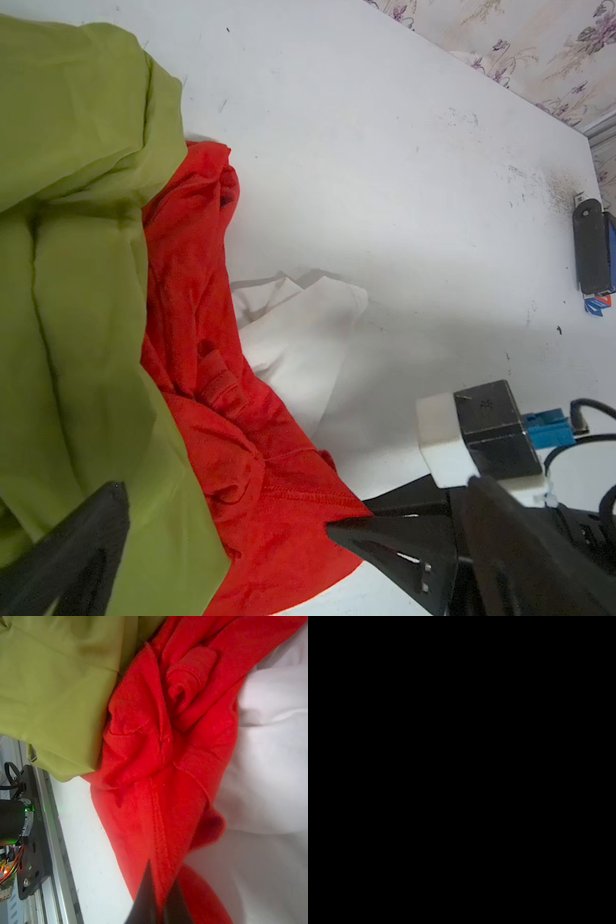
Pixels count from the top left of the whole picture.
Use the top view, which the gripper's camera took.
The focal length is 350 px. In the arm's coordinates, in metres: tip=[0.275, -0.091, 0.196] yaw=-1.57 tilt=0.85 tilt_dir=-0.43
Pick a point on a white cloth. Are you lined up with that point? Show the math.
White cloth: pixel (294, 338)
Going straight down, the gripper lands at: (205, 455)
Gap right in the image ≈ 0.075 m
Gap up in the image ≈ 0.075 m
Image right, in the arm's axes = (cos(yaw), sin(yaw)) = (cos(-1.57), sin(-1.57)) = (0.001, -1.000)
Image up, in the arm's axes = (-sin(yaw), cos(yaw)) = (1.000, 0.001)
Move = gap right × image right + gap up × image up = 0.075 × (0.001, -1.000) + 0.075 × (1.000, 0.001) = (0.075, -0.075) m
New position = tip + move = (0.275, -0.091) + (0.075, -0.075) = (0.350, -0.166) m
Length of the move = √(0.075² + (-0.075)²) = 0.106 m
Lined up (within 0.02 m)? 0.106 ≥ 0.02, so no
